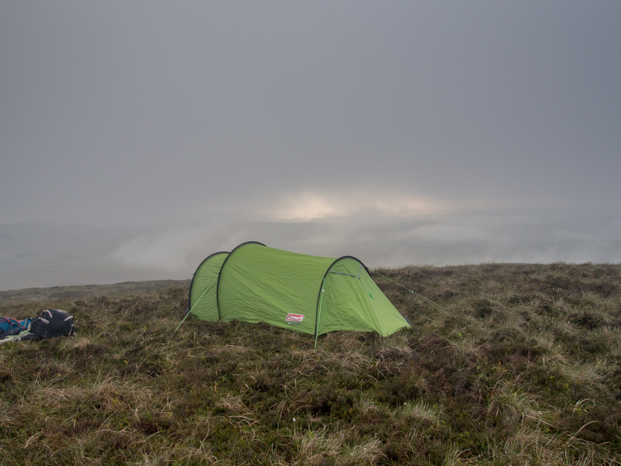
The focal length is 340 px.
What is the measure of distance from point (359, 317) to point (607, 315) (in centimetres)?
687

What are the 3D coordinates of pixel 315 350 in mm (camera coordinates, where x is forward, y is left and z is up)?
(7246, -99, -2479)

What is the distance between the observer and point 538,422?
4652 millimetres

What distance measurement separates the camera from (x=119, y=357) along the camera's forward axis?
7086 millimetres

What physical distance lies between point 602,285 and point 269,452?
14670mm

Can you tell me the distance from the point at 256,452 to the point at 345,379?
214cm

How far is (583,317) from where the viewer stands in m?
9.27

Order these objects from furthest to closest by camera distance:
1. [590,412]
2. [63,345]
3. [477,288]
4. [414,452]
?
[477,288], [63,345], [590,412], [414,452]

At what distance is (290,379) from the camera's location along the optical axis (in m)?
5.87

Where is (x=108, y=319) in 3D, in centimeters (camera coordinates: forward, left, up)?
(1020, 603, -258)

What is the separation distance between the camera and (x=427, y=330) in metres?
8.62

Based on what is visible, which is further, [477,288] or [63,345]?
[477,288]

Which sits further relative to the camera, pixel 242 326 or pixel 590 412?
pixel 242 326

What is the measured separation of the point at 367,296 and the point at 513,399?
14.3ft

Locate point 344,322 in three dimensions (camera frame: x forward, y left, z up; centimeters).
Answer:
(856, -85, -225)

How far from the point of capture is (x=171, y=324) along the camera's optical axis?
9555mm

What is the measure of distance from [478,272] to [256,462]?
16.2 meters

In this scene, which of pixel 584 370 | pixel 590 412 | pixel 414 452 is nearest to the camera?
pixel 414 452

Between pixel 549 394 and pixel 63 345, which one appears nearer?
pixel 549 394

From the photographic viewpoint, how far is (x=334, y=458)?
3.87m

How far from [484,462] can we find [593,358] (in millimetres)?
4710

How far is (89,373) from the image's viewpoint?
20.4 feet

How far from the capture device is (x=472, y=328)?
28.1 feet
